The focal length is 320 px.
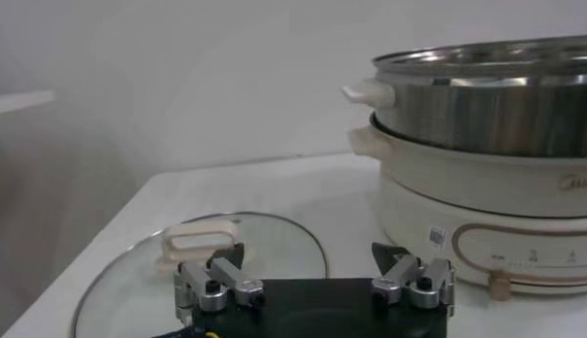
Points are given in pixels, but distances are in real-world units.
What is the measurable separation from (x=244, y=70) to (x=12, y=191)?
63.4cm

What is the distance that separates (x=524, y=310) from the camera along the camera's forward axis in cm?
29.4

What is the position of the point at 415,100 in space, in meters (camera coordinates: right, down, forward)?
(0.114, -0.064, 0.301)

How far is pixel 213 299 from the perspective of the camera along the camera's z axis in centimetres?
14.9

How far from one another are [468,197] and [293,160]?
1.514 feet

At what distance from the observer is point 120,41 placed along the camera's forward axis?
2.092 ft

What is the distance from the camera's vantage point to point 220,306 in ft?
0.490

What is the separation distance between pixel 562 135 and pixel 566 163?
0.022m

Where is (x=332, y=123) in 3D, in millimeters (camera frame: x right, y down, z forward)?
(85, -99, 709)

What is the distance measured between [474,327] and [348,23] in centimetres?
56.0

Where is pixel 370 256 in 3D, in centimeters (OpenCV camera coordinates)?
(9.3, 10.7, 38.8)

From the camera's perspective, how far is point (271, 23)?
635 mm

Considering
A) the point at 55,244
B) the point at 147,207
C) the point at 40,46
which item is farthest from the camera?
the point at 55,244

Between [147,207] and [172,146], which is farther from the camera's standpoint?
[172,146]

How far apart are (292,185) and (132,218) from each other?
0.944ft

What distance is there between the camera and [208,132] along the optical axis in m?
0.709

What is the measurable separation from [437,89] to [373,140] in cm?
9.9

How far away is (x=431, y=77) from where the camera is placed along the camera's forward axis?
0.283 metres

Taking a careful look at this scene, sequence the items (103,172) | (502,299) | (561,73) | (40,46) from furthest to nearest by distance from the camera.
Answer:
(103,172)
(40,46)
(502,299)
(561,73)

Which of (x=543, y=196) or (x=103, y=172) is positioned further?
(x=103, y=172)

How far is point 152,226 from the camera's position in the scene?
1.669ft

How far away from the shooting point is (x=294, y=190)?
58.2 centimetres

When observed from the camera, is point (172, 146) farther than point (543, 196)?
Yes
